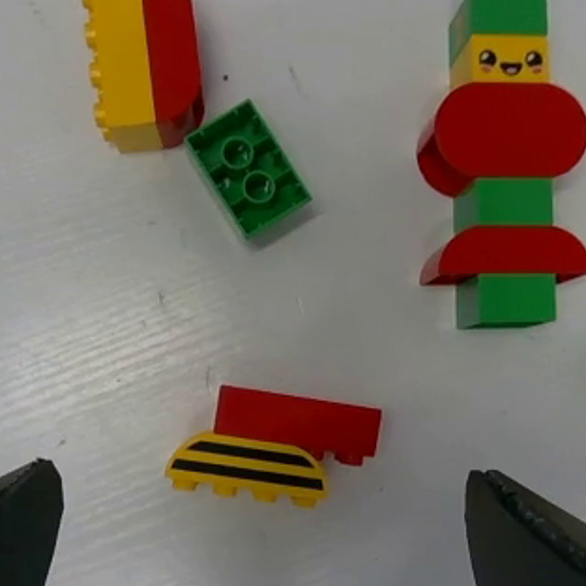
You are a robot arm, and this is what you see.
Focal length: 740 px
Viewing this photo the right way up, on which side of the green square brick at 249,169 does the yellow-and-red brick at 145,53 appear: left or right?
left

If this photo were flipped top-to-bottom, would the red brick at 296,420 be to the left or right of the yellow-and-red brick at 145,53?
right

